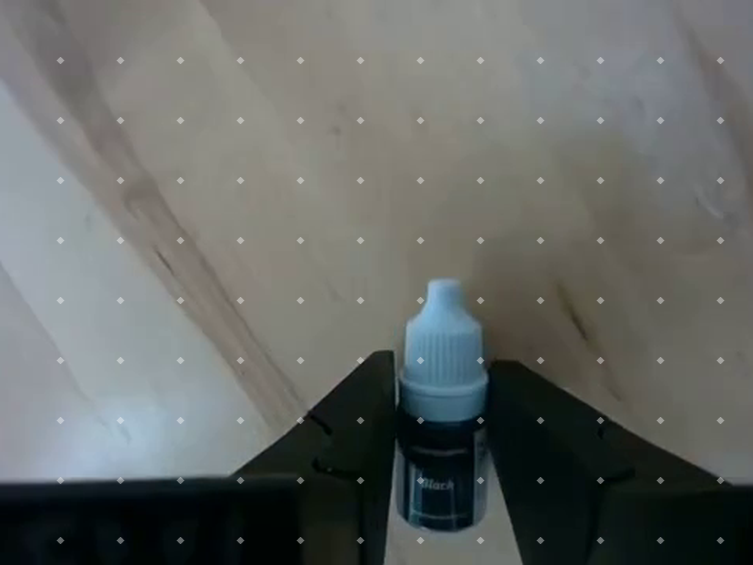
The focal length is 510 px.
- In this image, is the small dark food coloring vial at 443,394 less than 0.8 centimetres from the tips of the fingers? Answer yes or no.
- no
